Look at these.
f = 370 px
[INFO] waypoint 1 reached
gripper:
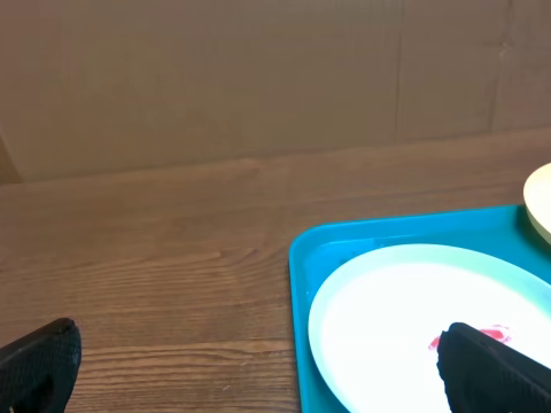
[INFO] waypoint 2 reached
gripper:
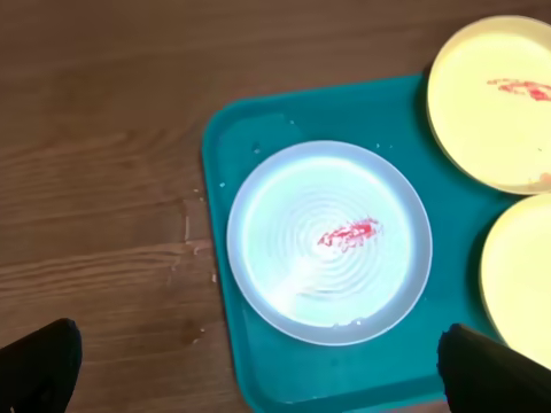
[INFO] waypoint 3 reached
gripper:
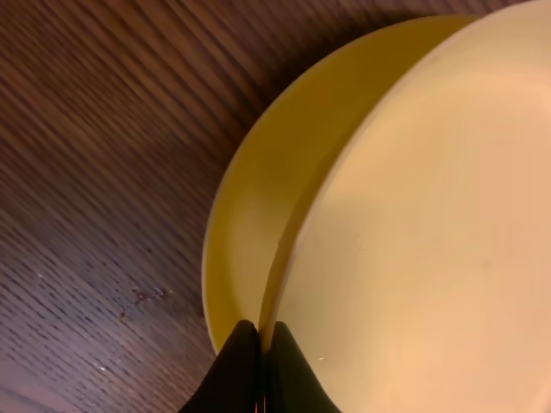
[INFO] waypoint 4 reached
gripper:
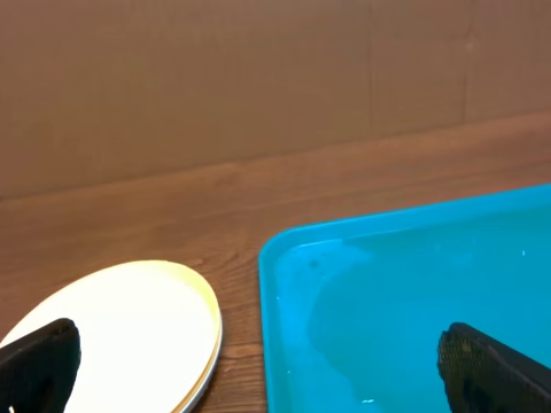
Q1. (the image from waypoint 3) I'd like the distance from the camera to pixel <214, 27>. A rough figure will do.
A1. Roughly 0.14 m.

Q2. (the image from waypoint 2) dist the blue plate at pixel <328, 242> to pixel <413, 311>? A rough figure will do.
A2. Around 0.10 m.

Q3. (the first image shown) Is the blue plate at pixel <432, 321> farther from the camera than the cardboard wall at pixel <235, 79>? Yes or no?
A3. no

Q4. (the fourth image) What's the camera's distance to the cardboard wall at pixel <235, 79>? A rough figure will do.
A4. About 0.56 m from the camera.

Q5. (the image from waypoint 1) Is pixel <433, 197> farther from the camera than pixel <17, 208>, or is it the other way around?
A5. The farther one is pixel <17, 208>.

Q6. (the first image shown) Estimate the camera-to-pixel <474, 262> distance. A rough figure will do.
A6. Around 0.32 m.

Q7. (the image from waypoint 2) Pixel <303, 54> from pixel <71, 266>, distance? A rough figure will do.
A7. Just about 0.32 m.

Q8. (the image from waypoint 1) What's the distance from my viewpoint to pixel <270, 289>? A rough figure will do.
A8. Close to 0.35 m.

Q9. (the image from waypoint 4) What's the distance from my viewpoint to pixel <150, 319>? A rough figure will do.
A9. About 0.33 m.

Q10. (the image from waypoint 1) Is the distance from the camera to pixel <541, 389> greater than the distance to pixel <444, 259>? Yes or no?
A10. no

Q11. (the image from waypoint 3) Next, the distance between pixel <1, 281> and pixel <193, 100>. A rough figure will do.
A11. Roughly 0.11 m in a straight line.

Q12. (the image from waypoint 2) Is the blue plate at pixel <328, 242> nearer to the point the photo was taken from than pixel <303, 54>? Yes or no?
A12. yes

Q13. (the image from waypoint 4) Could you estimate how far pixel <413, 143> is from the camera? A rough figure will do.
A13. The camera is 0.57 m from pixel <413, 143>.

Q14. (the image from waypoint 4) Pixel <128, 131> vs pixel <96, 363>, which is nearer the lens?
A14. Pixel <96, 363> is closest.

